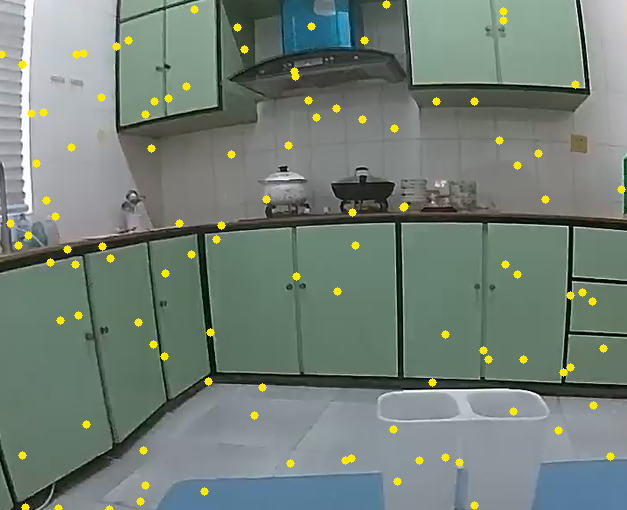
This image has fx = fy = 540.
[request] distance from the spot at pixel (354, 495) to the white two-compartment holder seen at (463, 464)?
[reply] 0.5 feet
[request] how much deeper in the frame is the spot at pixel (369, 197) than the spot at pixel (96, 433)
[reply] 2.7 feet
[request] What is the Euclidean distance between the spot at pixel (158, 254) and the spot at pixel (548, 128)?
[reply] 6.3 feet
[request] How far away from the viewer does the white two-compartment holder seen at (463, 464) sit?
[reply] 1.4 feet
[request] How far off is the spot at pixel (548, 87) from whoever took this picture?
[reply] 6.7 feet
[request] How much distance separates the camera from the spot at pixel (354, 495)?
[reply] 1.7 feet
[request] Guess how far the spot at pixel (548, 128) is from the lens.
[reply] 8.0 feet
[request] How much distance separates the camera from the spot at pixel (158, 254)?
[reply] 7.1 feet
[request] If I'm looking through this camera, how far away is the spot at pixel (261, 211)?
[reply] 9.7 feet
